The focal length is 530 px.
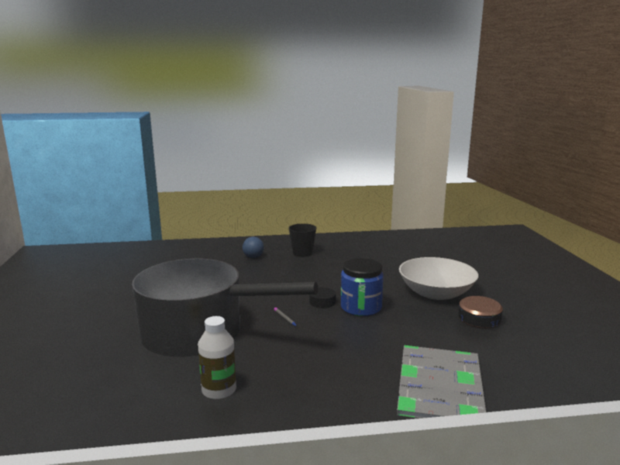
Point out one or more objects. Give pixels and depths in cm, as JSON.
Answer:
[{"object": "can", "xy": [480, 311], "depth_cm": 104.8}, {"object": "bowl", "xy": [438, 277], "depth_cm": 126.6}, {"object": "jar", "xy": [362, 287], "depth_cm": 107.7}, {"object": "bottle", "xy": [217, 359], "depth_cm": 81.8}]

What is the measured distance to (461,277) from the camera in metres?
1.235

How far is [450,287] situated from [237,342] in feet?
1.516

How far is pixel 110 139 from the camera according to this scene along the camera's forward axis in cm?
217.9

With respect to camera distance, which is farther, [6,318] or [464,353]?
[6,318]

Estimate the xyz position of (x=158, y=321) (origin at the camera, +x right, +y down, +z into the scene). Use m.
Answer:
(-0.270, 0.158, 0.938)

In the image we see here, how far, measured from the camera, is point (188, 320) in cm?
93.4

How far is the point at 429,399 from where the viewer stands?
82.1 centimetres

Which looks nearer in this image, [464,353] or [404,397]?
[404,397]

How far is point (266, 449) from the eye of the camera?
60.0cm

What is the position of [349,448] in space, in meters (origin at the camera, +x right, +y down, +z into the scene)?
(0.047, 0.252, 0.615)

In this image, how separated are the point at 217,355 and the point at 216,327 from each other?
0.142 feet

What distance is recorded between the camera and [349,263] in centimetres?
111.5

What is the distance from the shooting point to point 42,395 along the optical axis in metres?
0.849

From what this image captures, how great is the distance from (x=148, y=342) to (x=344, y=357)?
362mm

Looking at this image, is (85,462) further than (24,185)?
No

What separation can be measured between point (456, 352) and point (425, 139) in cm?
199.4

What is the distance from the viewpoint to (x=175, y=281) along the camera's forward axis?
110.7 cm
